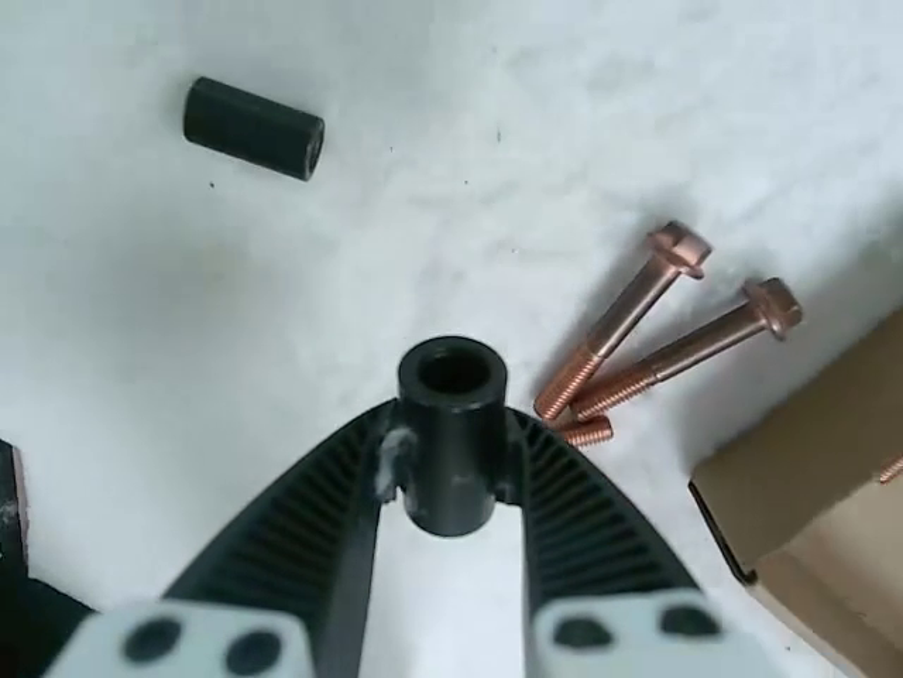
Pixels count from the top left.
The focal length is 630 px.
How broad is the loose sleeve at x=254, y=127? Answer in millimetres. Use a full sentence.
A grasp on the loose sleeve at x=254, y=127 requires a jaw opening of about 18mm.
how long is the black sleeve at x=452, y=473
Answer in millimetres. Use a full sentence.
The longest visible dimension of the black sleeve at x=452, y=473 is 40mm.
How wide is the black sleeve at x=452, y=473, so I know how far to open the claw? Answer in millimetres. Tell me briefly.
The black sleeve at x=452, y=473 measures 24mm across.
Between the loose sleeve at x=254, y=127 and the black sleeve at x=452, y=473, what's the distance? Answer in millimetres. Use a full sentence.
The real-world distance between the loose sleeve at x=254, y=127 and the black sleeve at x=452, y=473 is approximately 112mm.
The black sleeve at x=452, y=473 and the loose sleeve at x=254, y=127: which of them is farther from the lens? Use a full sentence.
Between the black sleeve at x=452, y=473 and the loose sleeve at x=254, y=127, the greater distance from the camera belongs to the loose sleeve.
